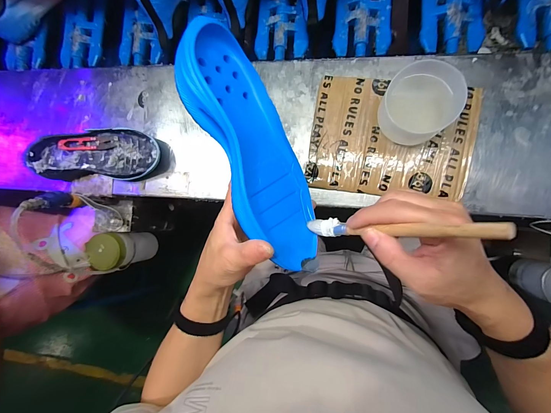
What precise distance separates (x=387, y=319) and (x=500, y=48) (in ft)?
1.821

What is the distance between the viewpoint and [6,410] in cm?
130.9

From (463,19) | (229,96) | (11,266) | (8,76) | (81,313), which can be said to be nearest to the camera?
(229,96)

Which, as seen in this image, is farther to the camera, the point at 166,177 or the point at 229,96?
the point at 166,177

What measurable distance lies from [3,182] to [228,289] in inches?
21.54

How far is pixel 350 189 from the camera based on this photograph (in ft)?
1.394

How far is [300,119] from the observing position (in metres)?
0.448

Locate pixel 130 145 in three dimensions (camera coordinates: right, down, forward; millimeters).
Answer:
(-262, -110, 492)

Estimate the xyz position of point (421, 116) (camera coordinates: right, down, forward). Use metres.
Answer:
(0.203, -0.125, 0.383)

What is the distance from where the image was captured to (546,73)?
39.5 centimetres

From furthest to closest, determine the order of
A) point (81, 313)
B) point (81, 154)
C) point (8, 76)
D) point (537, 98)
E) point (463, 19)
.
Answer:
point (81, 313)
point (8, 76)
point (81, 154)
point (463, 19)
point (537, 98)

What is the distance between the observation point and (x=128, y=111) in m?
0.507

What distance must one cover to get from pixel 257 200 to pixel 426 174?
274 millimetres

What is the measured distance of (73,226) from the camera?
71.1 centimetres

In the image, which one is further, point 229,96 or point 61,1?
point 61,1

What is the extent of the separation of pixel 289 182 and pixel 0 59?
762mm

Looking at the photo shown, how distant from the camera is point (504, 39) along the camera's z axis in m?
0.516

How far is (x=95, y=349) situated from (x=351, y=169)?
1.778m

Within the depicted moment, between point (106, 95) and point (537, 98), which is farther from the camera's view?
point (106, 95)

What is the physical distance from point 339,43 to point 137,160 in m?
0.412

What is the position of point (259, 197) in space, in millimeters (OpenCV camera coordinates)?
(-17, -10, 285)

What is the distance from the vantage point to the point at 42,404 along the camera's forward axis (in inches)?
54.53

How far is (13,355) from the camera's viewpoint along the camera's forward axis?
49.64 inches
